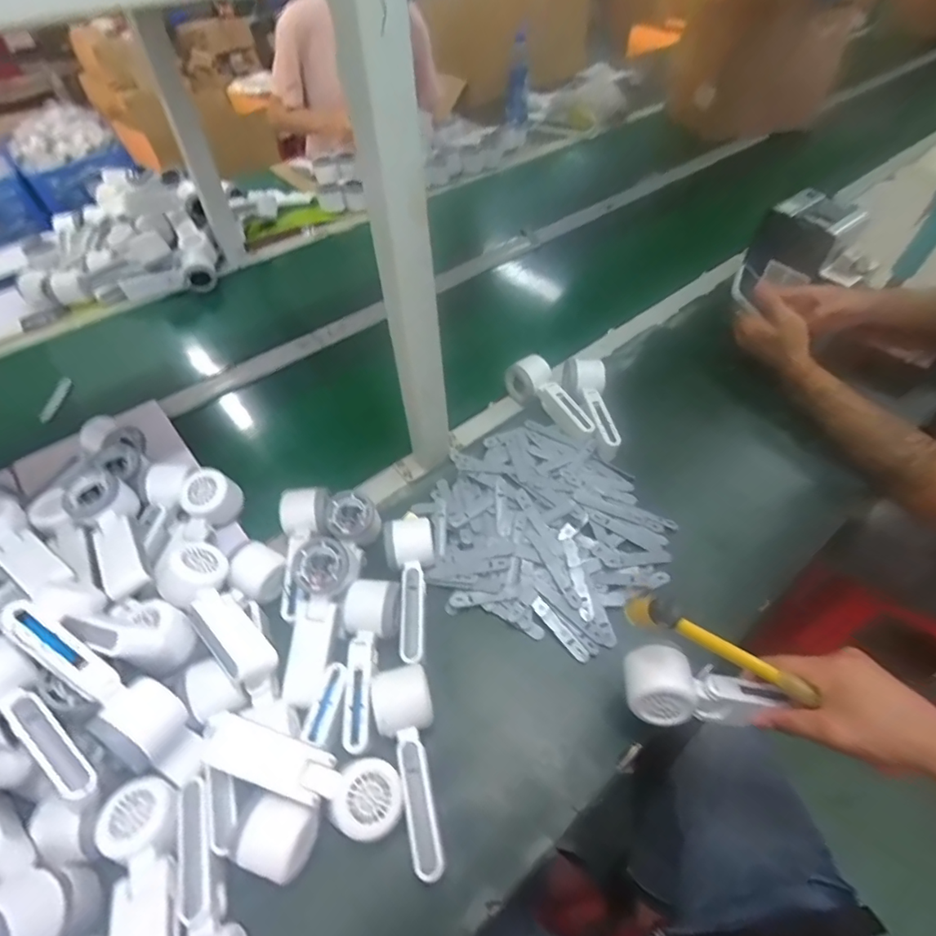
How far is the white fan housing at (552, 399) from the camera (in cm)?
75.2
